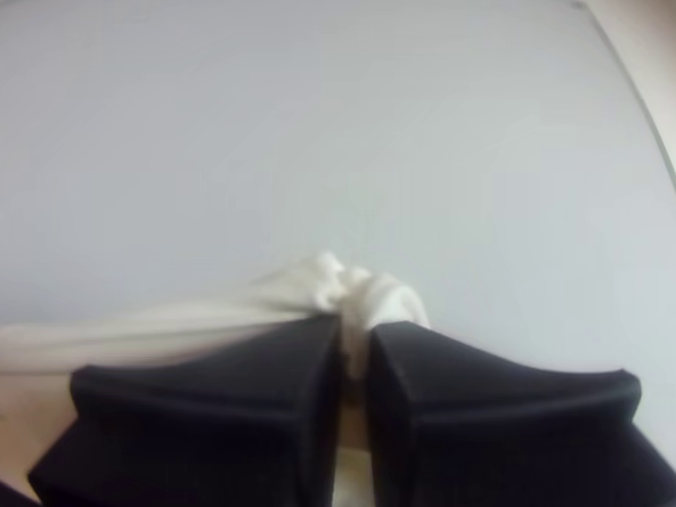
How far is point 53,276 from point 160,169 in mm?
158

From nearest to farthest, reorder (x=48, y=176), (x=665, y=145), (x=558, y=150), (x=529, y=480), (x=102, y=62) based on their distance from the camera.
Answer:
(x=529, y=480) < (x=48, y=176) < (x=102, y=62) < (x=558, y=150) < (x=665, y=145)

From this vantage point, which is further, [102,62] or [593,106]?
[593,106]

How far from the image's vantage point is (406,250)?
1.202 ft

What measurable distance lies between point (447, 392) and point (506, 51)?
56.3 cm

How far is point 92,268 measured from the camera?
32.3 cm

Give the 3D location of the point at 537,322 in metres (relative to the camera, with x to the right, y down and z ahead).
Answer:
(0.206, 0.077, 0.368)

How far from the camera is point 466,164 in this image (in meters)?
0.40

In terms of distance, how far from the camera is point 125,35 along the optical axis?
38.9 cm

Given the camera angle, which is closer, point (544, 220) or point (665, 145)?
point (544, 220)

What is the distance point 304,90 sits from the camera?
0.40 meters

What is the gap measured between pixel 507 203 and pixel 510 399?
397 mm

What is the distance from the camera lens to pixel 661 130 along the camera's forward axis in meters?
0.49

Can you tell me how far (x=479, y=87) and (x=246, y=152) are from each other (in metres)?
0.30

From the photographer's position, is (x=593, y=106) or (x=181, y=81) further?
(x=593, y=106)

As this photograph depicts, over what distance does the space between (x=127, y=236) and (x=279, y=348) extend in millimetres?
326

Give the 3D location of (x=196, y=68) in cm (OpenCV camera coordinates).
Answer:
(-16.3, -20.4, 38.7)

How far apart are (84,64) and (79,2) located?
0.510 feet

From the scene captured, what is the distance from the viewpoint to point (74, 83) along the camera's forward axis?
1.195ft

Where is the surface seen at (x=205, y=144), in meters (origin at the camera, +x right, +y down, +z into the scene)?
(-0.134, -0.107, 0.366)

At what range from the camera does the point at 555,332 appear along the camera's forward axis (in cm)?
36.8

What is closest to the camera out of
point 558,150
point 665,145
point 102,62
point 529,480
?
point 529,480

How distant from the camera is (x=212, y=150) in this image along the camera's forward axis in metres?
0.36
